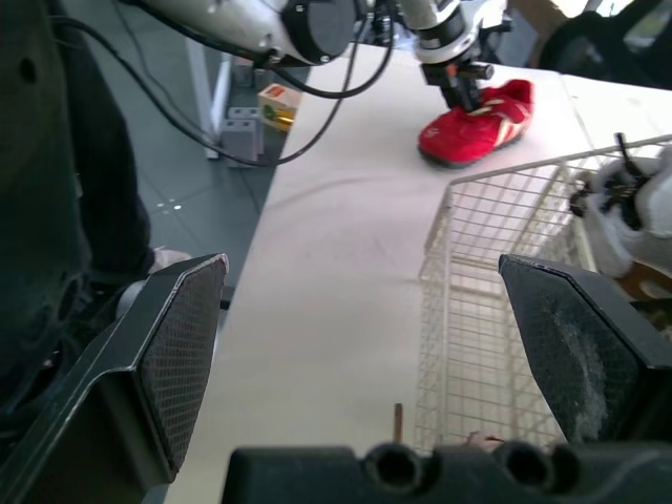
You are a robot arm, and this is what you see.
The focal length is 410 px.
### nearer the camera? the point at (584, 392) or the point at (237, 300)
The point at (584, 392).

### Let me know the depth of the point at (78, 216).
28.1 centimeters.

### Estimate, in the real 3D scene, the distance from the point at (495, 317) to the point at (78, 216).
33.0 centimeters.

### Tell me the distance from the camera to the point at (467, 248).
38.9 centimeters.

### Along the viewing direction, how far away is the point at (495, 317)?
34.5 centimeters.

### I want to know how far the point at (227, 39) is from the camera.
30.4 centimeters.

